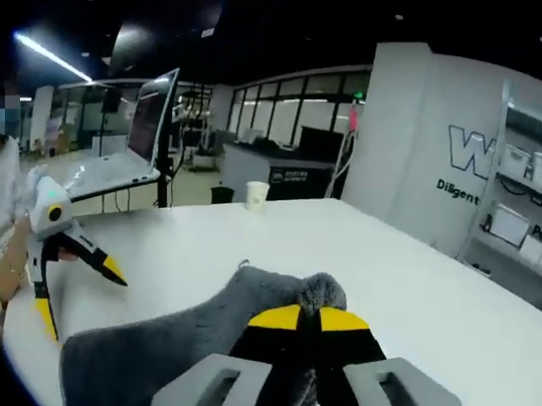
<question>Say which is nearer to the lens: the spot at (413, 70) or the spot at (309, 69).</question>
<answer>Looking at the spot at (413, 70) and the spot at (309, 69), the camera sits closer to the spot at (413, 70).</answer>
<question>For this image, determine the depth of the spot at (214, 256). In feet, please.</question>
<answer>From where the picture was taken, the spot at (214, 256) is about 1.4 feet away.</answer>
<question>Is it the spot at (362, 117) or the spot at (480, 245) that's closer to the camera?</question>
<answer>When the spot at (362, 117) and the spot at (480, 245) are compared by distance to the camera, the closer is the spot at (480, 245).</answer>
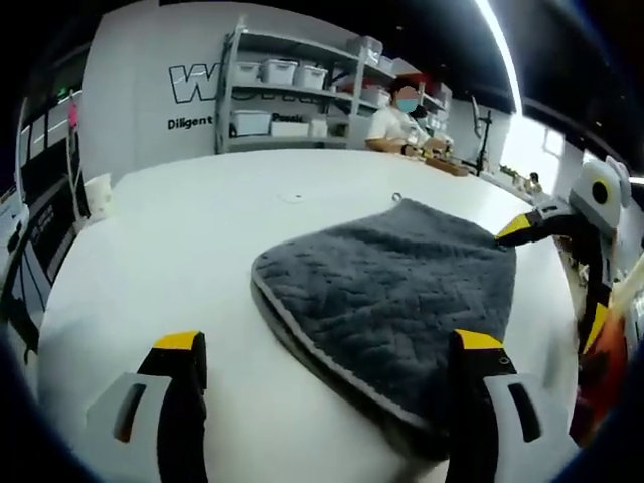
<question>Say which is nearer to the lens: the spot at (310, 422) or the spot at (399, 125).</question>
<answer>Looking at the spot at (310, 422) and the spot at (399, 125), the camera sits closer to the spot at (310, 422).</answer>
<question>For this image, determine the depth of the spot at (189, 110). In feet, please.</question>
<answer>From where the picture was taken, the spot at (189, 110) is about 5.3 feet away.</answer>
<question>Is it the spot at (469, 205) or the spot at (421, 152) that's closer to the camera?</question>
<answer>When the spot at (469, 205) and the spot at (421, 152) are compared by distance to the camera, the closer is the spot at (469, 205).</answer>
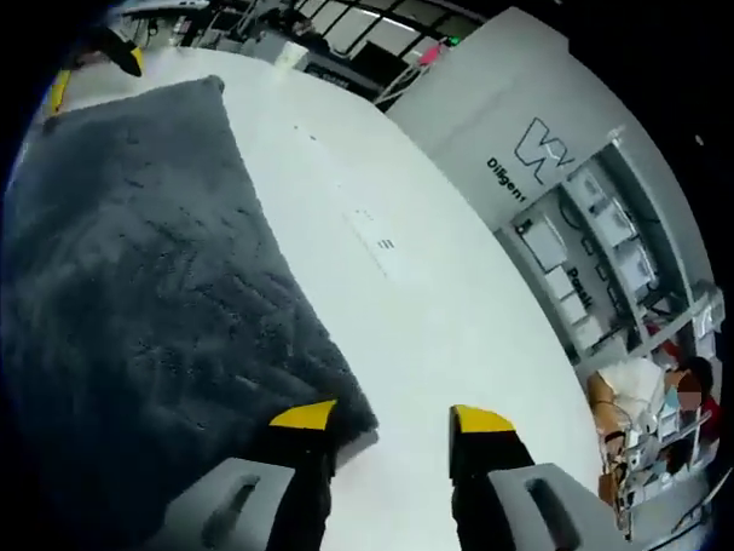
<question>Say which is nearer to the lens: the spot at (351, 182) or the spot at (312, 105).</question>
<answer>Looking at the spot at (351, 182) and the spot at (312, 105), the camera sits closer to the spot at (351, 182).</answer>
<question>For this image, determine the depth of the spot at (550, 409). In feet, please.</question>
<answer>From where the picture was taken, the spot at (550, 409) is about 1.1 feet away.</answer>
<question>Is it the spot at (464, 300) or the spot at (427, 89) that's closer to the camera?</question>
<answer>When the spot at (464, 300) and the spot at (427, 89) are compared by distance to the camera, the closer is the spot at (464, 300).</answer>
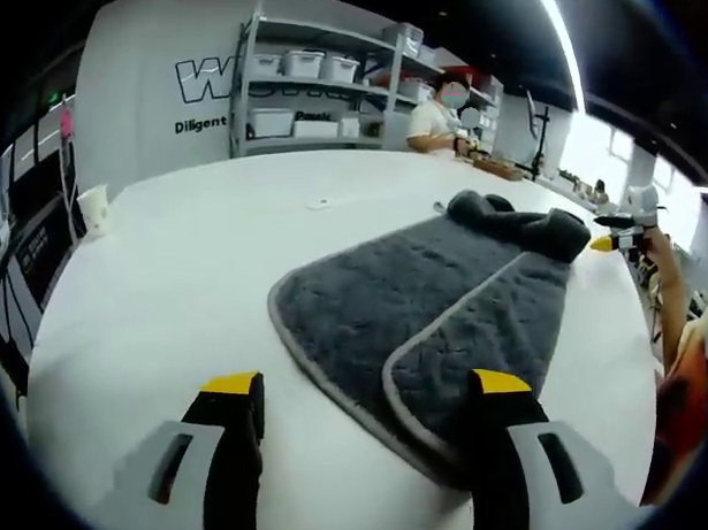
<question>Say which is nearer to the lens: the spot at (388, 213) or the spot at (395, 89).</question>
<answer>Looking at the spot at (388, 213) and the spot at (395, 89), the camera sits closer to the spot at (388, 213).</answer>
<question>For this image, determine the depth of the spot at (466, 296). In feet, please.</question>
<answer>From where the picture was taken, the spot at (466, 296) is about 0.7 feet away.</answer>
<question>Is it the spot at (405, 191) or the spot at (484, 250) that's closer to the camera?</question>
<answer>When the spot at (405, 191) and the spot at (484, 250) are compared by distance to the camera, the closer is the spot at (484, 250).</answer>
